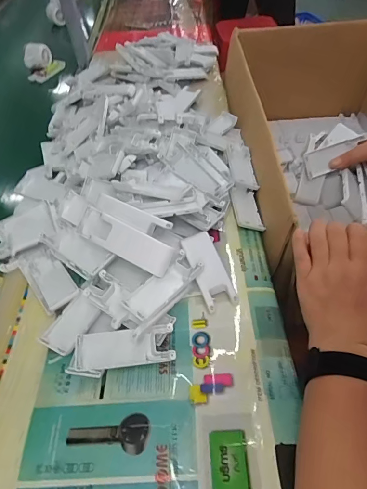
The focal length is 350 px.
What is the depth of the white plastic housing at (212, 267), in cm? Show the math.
Opposite edges: (203, 231), (233, 302)
Physical span ≈ 9.5 cm
Span in the image = √((233 - 203)² + (302 - 231)²) = 77 px
Depth = focal length · physical span / span in the image = 350 · 9.5 / 77 = 43.2 cm
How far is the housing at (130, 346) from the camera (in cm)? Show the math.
Opposite edges: (72, 364), (175, 352)
Physical span ≈ 11.3 cm
Span in the image = √((175 - 72)² + (364 - 352)²) = 104 px
Depth = focal length · physical span / span in the image = 350 · 11.3 / 104 = 38.0 cm
